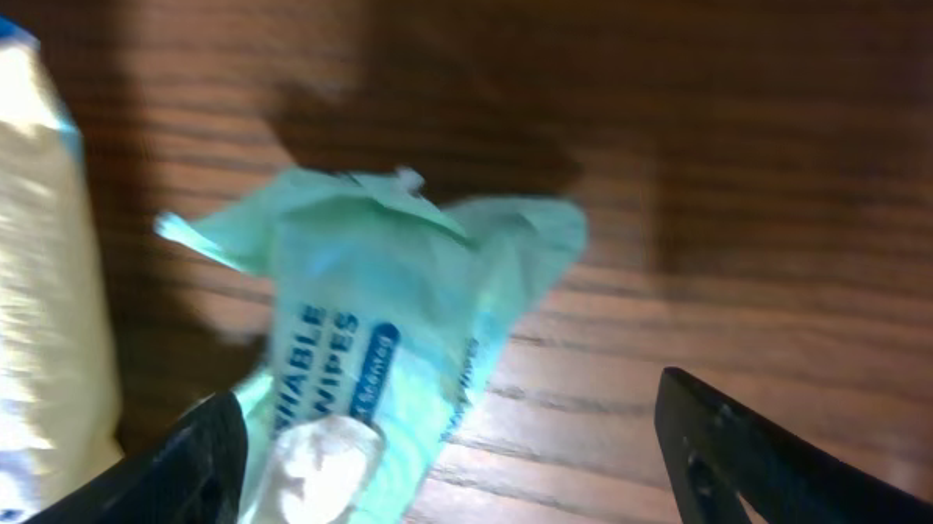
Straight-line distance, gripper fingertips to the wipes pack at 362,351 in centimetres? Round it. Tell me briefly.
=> Distance is 2 cm.
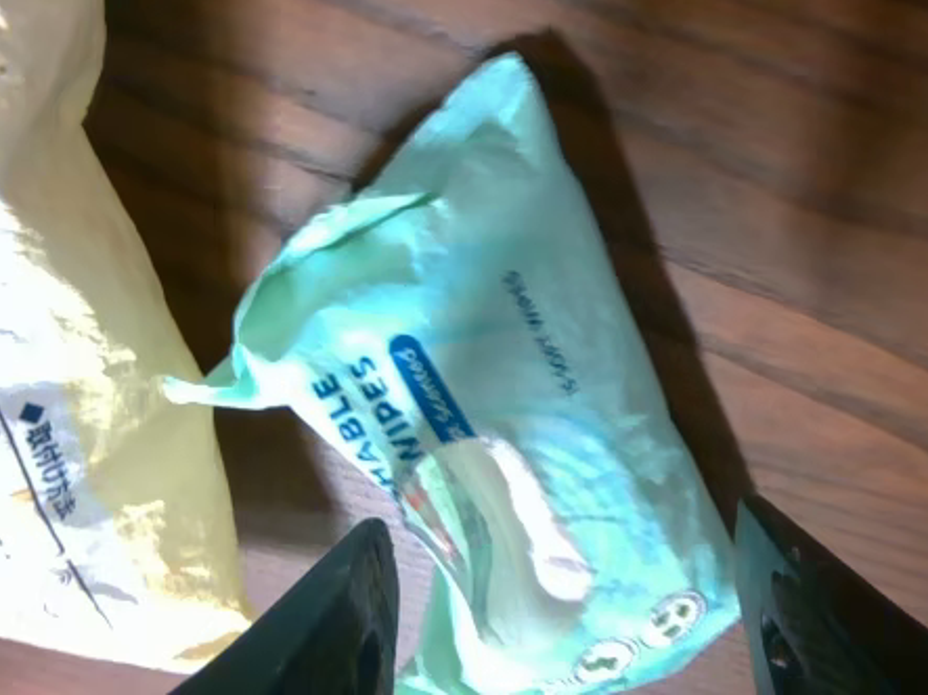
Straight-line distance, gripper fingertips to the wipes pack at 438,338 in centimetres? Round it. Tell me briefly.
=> Distance is 4 cm.
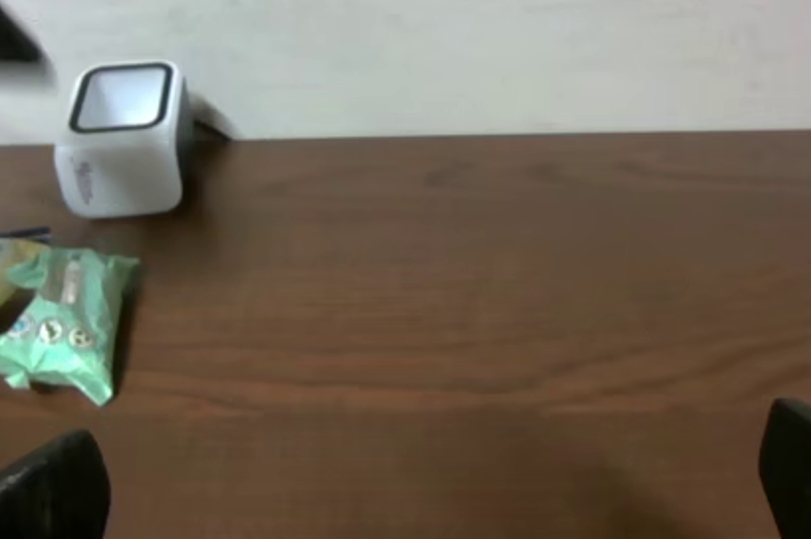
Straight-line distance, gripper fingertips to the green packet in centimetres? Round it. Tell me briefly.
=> Distance is 30 cm.
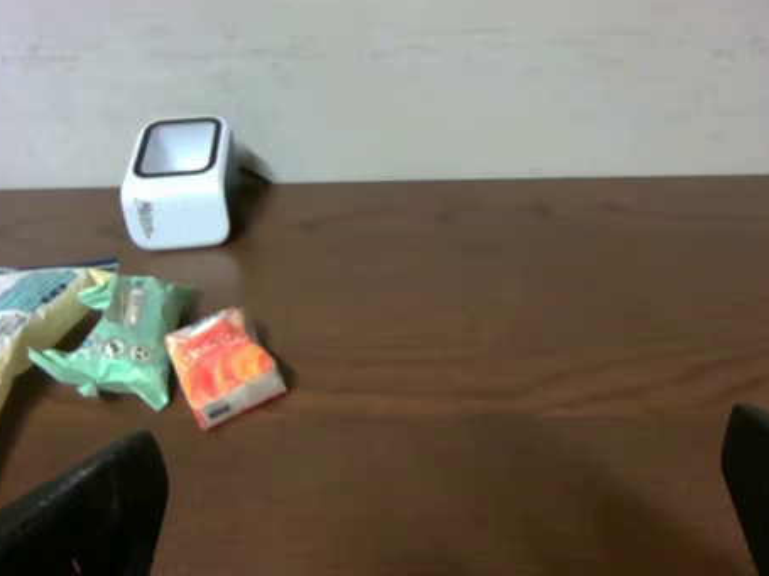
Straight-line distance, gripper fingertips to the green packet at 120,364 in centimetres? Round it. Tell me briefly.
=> Distance is 30 cm.
